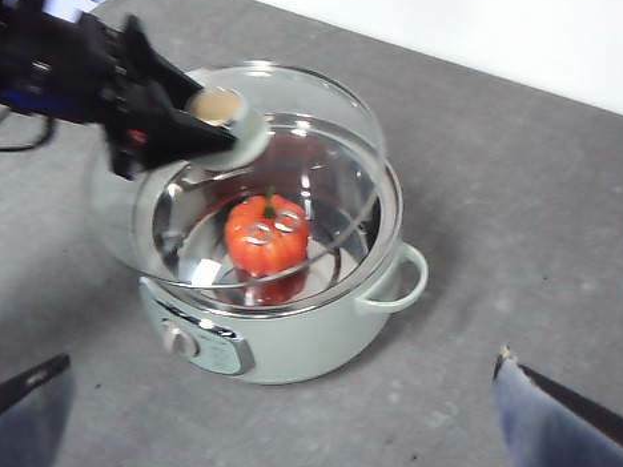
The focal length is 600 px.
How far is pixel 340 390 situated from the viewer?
55.3 centimetres

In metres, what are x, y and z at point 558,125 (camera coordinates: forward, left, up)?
(0.772, -0.307, 0.134)

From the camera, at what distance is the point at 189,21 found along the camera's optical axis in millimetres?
946

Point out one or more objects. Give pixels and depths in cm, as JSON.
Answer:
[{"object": "pot", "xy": [289, 329], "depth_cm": 46.6}, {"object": "orange pumpkin", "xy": [265, 237], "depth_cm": 53.5}, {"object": "lid", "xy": [289, 117], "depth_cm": 57.4}]

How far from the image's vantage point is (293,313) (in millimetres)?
453

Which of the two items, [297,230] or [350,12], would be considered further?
[350,12]

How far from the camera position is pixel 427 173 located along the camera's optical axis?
72.8cm

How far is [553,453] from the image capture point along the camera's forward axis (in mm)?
109

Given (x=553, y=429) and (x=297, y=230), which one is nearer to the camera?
(x=553, y=429)

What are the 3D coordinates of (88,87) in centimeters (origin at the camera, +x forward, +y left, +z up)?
(37.9, 14.1, 9.3)

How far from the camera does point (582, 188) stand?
27.78 inches

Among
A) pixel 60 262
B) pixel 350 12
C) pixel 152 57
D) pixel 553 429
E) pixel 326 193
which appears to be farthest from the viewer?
pixel 350 12

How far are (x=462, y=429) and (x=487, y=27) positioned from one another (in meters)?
0.52

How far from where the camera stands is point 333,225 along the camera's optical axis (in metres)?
0.63

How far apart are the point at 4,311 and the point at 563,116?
0.70m

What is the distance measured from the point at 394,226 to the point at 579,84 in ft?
1.41

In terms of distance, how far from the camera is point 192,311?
1.571ft

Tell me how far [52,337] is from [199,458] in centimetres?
20.3
